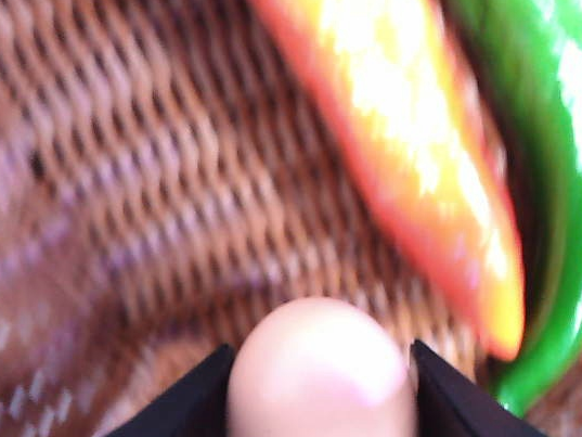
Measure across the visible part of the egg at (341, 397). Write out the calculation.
Real size ≈ 3.8 cm
Edges: (228, 397), (414, 397)
Size in pixels = 414 − 228 = 186 px
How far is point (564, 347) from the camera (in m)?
0.129
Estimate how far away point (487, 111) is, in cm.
12.2
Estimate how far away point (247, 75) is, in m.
0.123
